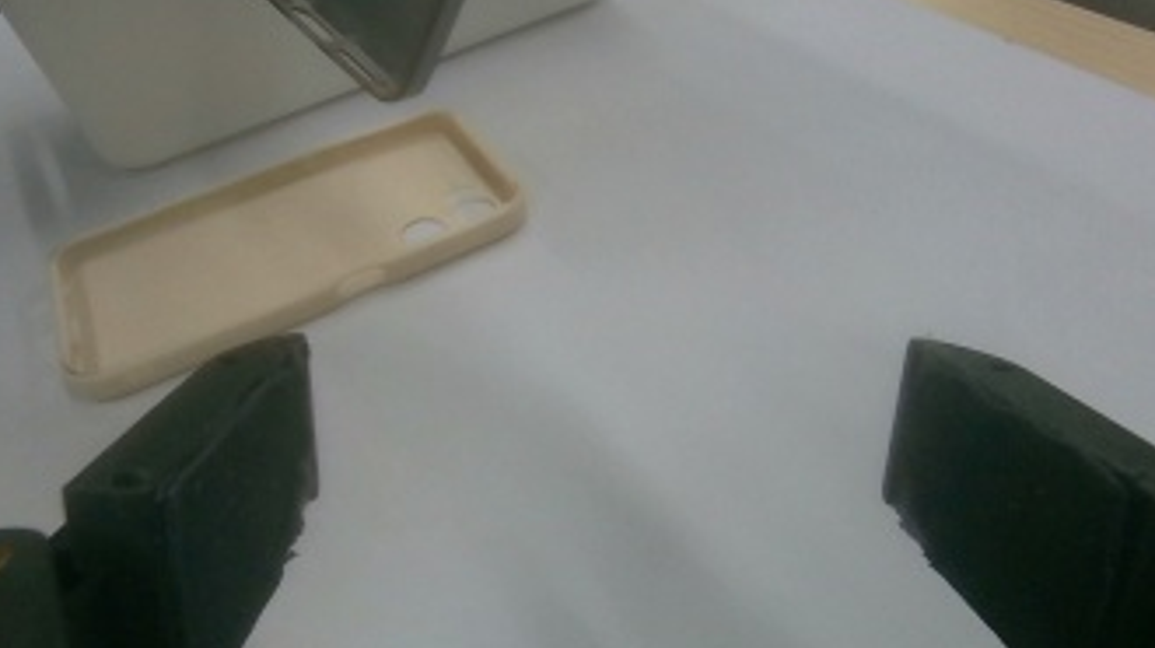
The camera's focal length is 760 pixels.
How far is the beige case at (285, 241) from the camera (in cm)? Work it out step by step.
Physical size: about 16.5 cm
Opposite edges: (57, 335), (495, 157)
Apparent size = sqrt((495 - 57)^2 + (335 - 157)^2) = 473 px
Depth = focal length * physical size / apparent size = 760 * 16.5 / 473 = 26.5 cm
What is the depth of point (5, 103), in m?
0.369
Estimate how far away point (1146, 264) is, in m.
0.247
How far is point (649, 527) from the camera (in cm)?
19.9
